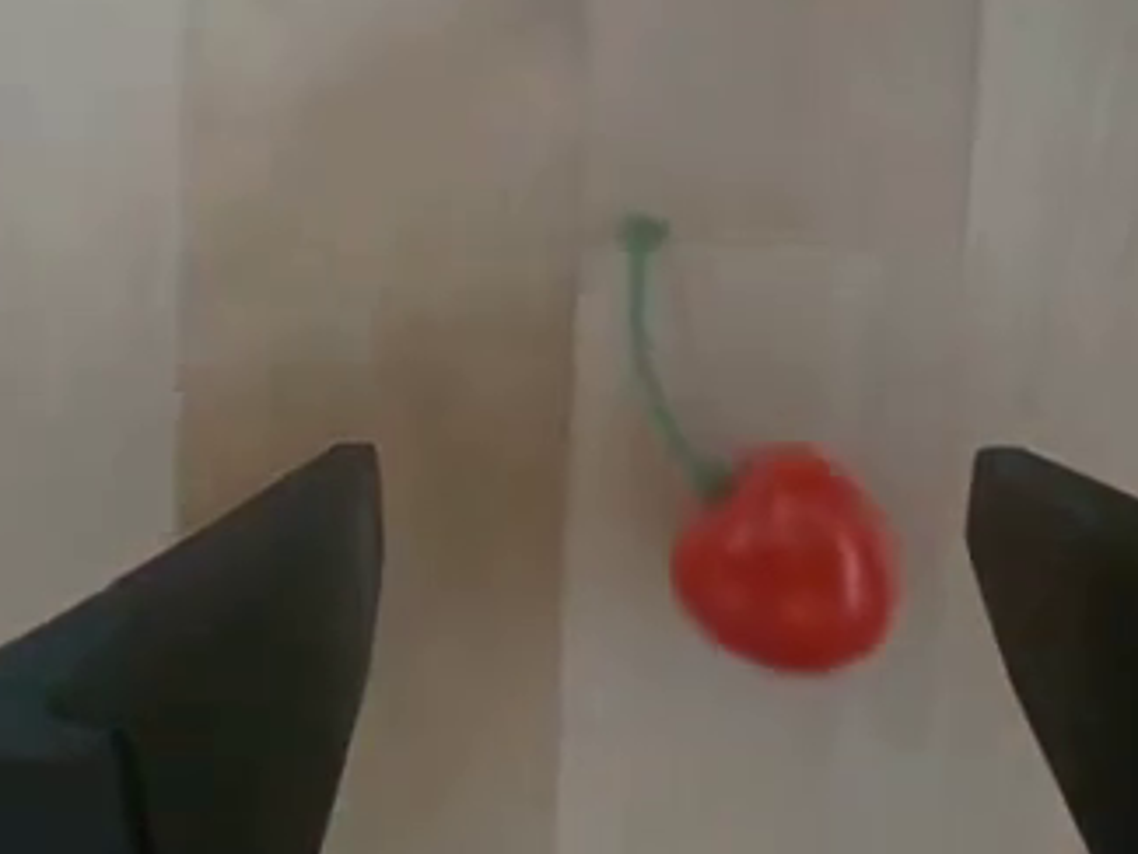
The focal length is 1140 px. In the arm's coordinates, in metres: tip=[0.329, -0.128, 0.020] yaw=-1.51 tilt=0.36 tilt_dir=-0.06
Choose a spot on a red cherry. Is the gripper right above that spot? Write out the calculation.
Red cherry: pixel (786, 572)
Going straight down, the gripper lands at: (621, 465)
Error right in the image ≈ 0.016 m
Error up in the image ≈ -0.010 m
Image right, in the arm's axes = (cos(yaw), sin(yaw)) = (cos(-1.51), sin(-1.51)) = (0.061, -0.998)
Image up, in the arm's axes = (-sin(yaw), cos(yaw)) = (0.998, 0.061)
Move = error right × image right + error up × image up = 0.016 × (0.061, -0.998) + (-0.010) × (0.998, 0.061) = (-0.009, -0.017) m
Goal = tip + move = (0.329, -0.128) + (-0.009, -0.017) = (0.320, -0.145) m
Length of the move = √((-0.009)² + (-0.017)²) = 0.019 m
Lined up (within 0.02 m)? 0.019 < 0.02, so yes
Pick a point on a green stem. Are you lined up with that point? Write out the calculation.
Green stem: pixel (646, 232)
Going straight down, the gripper lands at: (621, 465)
Error right in the image ≈ 0.003 m
Error up in the image ≈ 0.029 m
Image right, in the arm's axes = (cos(yaw), sin(yaw)) = (cos(-1.51), sin(-1.51)) = (0.061, -0.998)
Image up, in the arm's axes = (-sin(yaw), cos(yaw)) = (0.998, 0.061)
Move = error right × image right + error up × image up = 0.003 × (0.061, -0.998) + 0.029 × (0.998, 0.061) = (0.029, -0.001) m
Goal = tip + move = (0.329, -0.128) + (0.029, -0.001) = (0.358, -0.129) m
Length of the move = √(0.029² + (-0.001)²) = 0.029 m
Lined up (within 0.02 m)? 0.029 ≥ 0.02, so no
